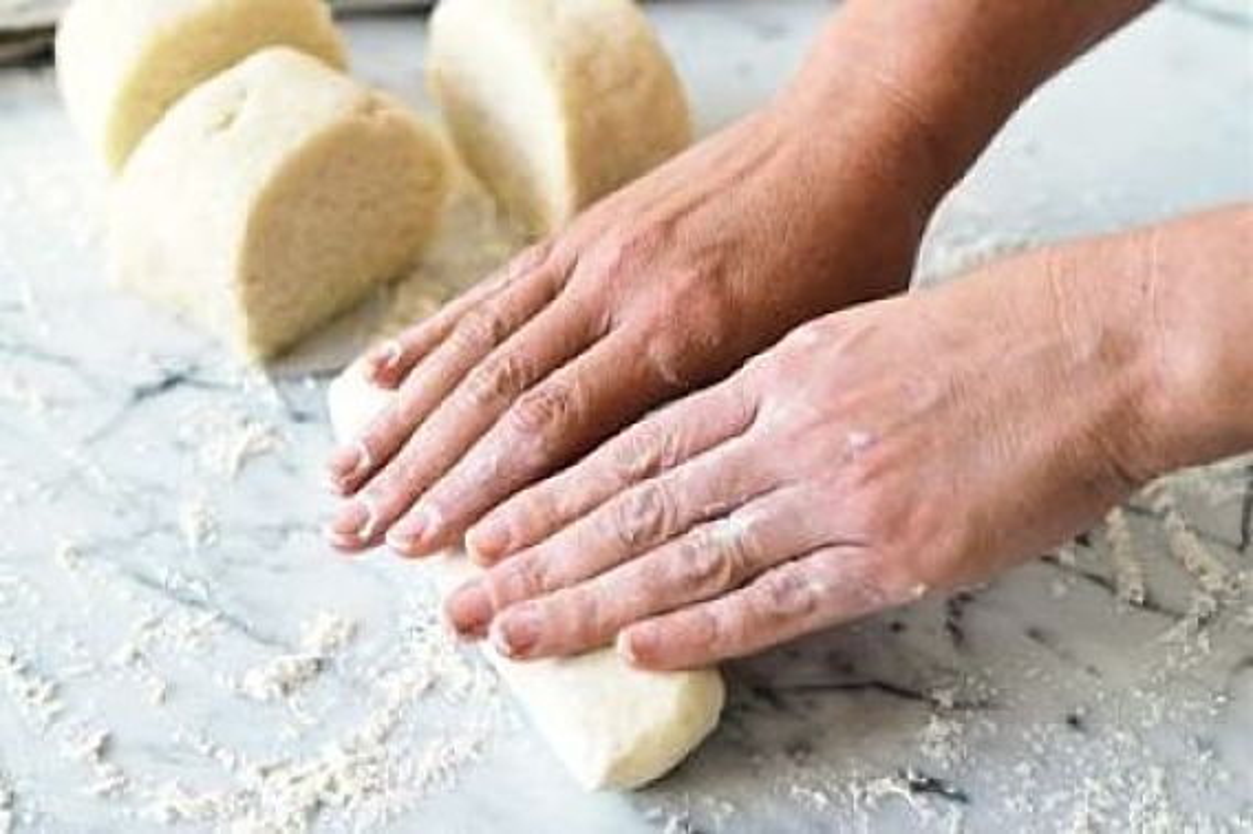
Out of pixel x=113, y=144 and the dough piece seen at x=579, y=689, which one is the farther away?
pixel x=113, y=144
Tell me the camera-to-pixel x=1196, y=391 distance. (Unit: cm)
79.8 centimetres
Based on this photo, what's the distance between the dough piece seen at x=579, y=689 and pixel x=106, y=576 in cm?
14.7 centimetres
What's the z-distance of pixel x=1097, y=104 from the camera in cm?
107.0 centimetres
